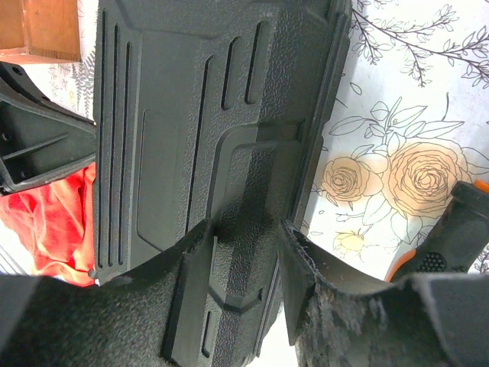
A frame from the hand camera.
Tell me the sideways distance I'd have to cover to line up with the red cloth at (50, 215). About 21.6 cm to the left, I think.
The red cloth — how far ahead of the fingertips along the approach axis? About 10.2 cm, forward only.
